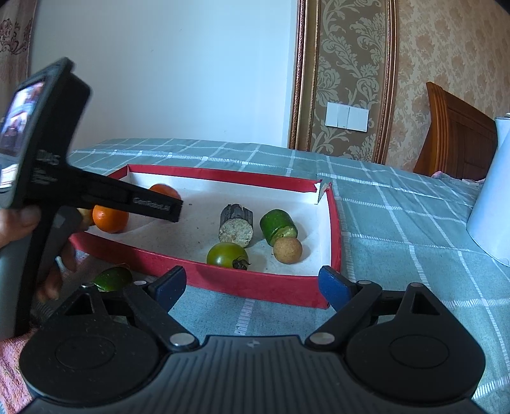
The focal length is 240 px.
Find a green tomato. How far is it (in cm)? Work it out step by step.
Position in the image: (227, 255)
Edge pixels: (207, 253), (248, 257)
Span in pixels = √((248 - 207)² + (257 - 253)²) = 41 px
Real span ≈ 3.3 cm
Distance from the camera = focal length × real span / span in pixels = 240 × 3.3 / 41 = 19.3 cm
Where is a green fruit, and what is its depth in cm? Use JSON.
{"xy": [113, 279], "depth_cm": 15.4}
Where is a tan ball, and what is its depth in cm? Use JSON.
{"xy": [287, 250], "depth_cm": 20.8}
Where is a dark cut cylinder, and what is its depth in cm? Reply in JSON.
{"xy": [236, 223], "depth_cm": 22.4}
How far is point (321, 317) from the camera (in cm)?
16.6
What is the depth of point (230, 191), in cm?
33.5
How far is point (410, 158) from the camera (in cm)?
89.9
